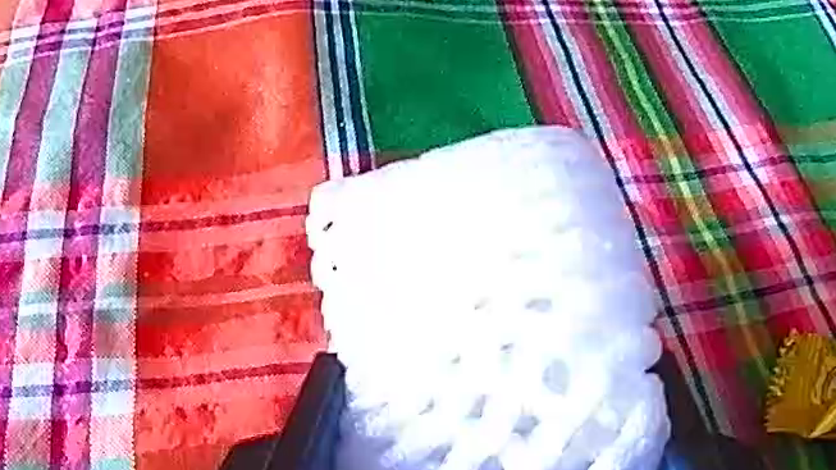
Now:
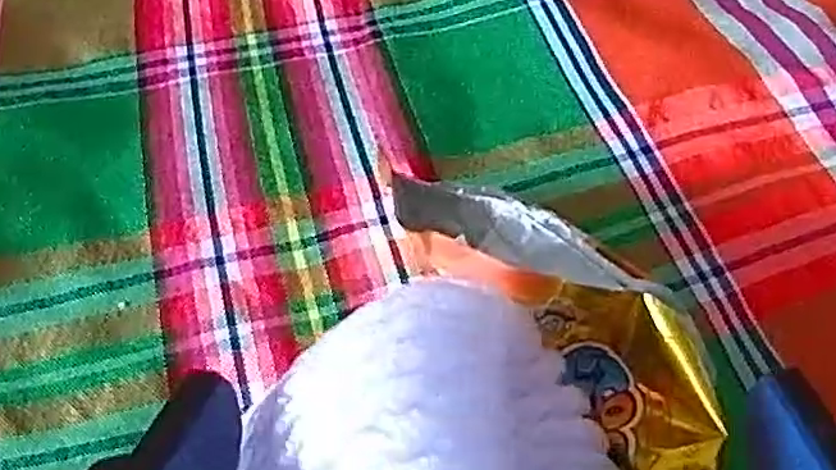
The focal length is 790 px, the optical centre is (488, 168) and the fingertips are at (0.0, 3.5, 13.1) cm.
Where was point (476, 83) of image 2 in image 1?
[787, 69]
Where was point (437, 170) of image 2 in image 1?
[780, 134]
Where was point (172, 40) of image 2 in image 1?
out of view
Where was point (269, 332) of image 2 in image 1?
[675, 246]
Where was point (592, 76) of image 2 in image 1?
out of view
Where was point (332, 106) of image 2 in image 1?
[680, 68]
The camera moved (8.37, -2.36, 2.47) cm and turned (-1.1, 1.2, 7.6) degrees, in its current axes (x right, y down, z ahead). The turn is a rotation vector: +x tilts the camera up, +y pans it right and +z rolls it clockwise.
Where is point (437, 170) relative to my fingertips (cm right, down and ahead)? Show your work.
Match in image 1: (780, 134)
Lens distortion: small
Corrected for the turn = (780, 134) rotated by (1.1, -1.2, -7.6) degrees = (754, 82)
Shift in x = 754 - 437 = 317 px
Pixels from centre = 754 - 488 = 266 px
Depth = (focal length · move right - pixels from centre · move ahead) / shift = (790 · 8.37 - 266 · 2.47) / 317 = (6612.3 - 657.02) / 317 = 5955.28 / 317 = 18.8 cm
Right of the camera = (x - centre x) · depth / focal length = (437 - 488) · 18.8 / 790 = -1.2 cm
Down from the camera = (y - centre y) · depth / focal length = (170 - 168) · 18.8 / 790 = 0.0 cm
From the fingertips = (right, down, depth) - fingertips = (-1.2, 0.0, 18.8) - (0.0, 3.5, 13.1) = (-1.2, -3.5, 5.7) cm
If I closed now, would that point be between the fingertips? no
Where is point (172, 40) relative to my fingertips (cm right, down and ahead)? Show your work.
Match in image 1: out of view, so can't triangulate
Estimated depth ≈ 19.9 cm
Right of the camera ≈ -8.5 cm
Down from the camera ≈ -3.5 cm
From the fingertips = (right, down, depth) - fingertips = (-8.5, -3.5, 19.9) - (0.0, 3.5, 13.1) = (-8.5, -7.0, 6.8) cm
If I closed now, would that point be between the fingertips? no
